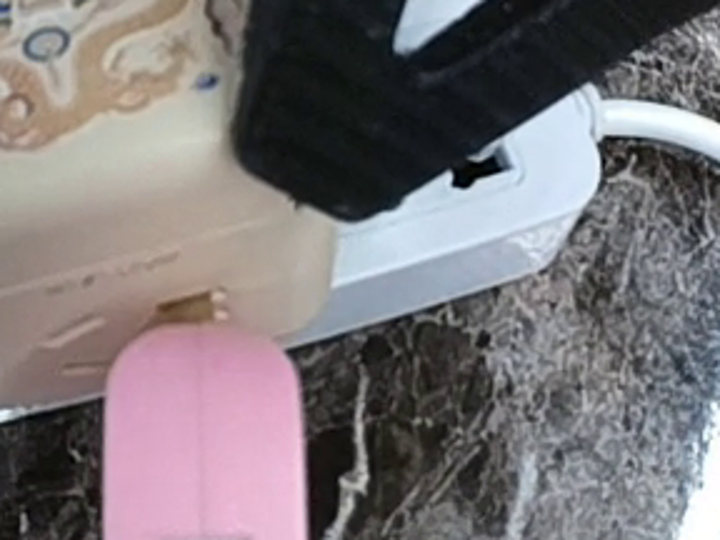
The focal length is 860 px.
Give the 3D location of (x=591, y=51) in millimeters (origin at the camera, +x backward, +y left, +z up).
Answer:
(-72, -21, 18)

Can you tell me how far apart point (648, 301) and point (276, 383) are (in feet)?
0.384

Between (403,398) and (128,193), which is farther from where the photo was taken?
(403,398)

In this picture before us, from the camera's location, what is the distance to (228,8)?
7.3 cm

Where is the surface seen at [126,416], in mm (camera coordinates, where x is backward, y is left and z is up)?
(-69, 19, -12)

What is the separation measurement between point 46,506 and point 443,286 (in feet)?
0.278

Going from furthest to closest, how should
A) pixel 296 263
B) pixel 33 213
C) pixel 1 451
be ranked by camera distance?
pixel 1 451 → pixel 296 263 → pixel 33 213

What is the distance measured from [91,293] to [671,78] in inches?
5.71

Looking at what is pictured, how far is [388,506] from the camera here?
0.157 metres

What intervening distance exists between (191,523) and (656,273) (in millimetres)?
129

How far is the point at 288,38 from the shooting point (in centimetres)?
6.5

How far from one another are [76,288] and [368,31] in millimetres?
38

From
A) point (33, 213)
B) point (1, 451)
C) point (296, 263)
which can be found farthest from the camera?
point (1, 451)

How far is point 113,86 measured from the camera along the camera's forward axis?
0.069 m

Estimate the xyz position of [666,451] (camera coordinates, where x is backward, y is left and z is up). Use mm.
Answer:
(-162, -61, -37)

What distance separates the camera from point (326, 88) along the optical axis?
6.9cm

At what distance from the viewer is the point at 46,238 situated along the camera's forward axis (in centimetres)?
7.0

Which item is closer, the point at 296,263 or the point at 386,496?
the point at 296,263

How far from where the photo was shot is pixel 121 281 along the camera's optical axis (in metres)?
0.082

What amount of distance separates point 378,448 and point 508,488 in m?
0.026

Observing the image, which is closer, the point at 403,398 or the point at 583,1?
the point at 583,1

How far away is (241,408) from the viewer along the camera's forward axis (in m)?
0.071

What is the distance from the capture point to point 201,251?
8.2cm
